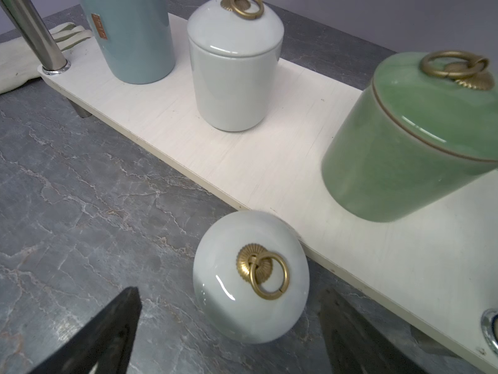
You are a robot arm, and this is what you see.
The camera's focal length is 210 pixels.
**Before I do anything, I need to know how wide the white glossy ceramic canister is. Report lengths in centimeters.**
7.3 cm.

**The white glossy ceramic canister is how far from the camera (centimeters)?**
12.2 cm.

